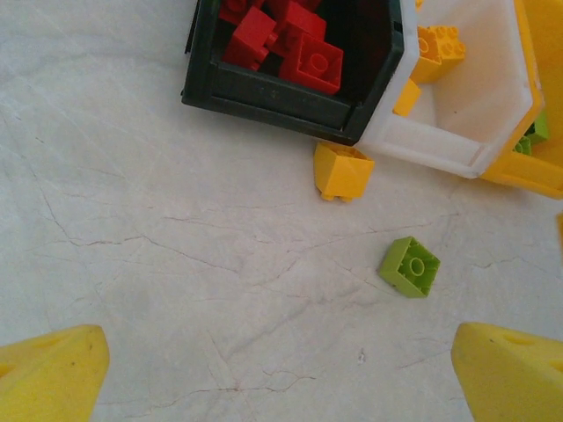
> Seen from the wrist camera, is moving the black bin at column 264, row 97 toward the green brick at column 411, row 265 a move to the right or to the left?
right
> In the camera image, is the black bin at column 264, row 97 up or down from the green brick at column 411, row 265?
up
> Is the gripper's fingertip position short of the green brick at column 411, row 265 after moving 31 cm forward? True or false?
false
